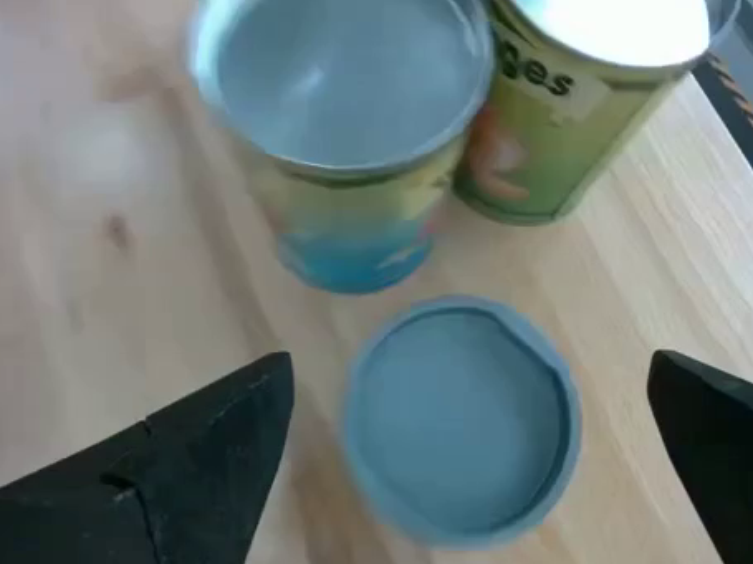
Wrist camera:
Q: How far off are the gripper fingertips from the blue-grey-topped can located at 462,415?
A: about 3.7 centimeters
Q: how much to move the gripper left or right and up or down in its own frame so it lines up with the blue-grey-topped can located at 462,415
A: 0.3 centimeters left and 2.5 centimeters down
